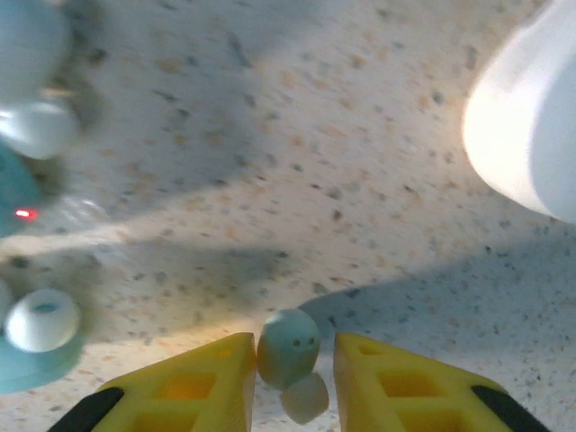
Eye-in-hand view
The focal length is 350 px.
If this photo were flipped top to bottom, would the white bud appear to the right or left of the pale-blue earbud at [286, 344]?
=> left
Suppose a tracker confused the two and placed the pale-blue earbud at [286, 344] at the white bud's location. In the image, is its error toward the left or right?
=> left
